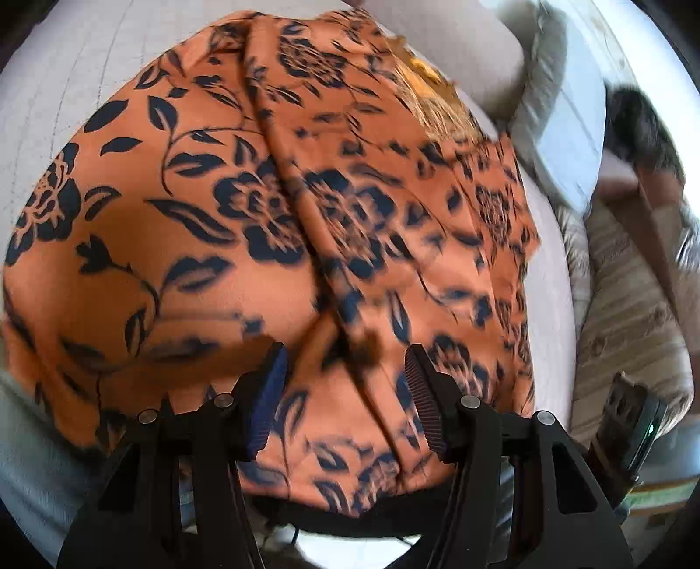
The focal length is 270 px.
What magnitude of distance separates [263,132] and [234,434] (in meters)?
0.161

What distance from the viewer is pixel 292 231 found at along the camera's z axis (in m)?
0.142

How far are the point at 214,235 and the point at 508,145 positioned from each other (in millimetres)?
411

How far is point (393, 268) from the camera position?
0.162 metres

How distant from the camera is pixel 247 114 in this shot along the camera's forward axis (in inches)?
5.56

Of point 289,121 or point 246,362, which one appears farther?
point 289,121

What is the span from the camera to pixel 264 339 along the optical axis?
0.125 metres

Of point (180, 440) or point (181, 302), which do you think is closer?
point (180, 440)

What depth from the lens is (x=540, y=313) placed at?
346mm

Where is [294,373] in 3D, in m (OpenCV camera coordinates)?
(-0.026, 0.043, 0.126)

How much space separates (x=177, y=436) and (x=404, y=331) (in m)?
0.130

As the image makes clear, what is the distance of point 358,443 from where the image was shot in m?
0.139

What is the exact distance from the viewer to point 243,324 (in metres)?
0.120

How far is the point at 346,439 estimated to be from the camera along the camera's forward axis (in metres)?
0.136

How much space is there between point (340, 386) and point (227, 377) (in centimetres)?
5.9

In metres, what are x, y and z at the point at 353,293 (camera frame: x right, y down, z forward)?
(0.004, 0.004, 0.142)

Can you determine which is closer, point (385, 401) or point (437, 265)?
point (385, 401)
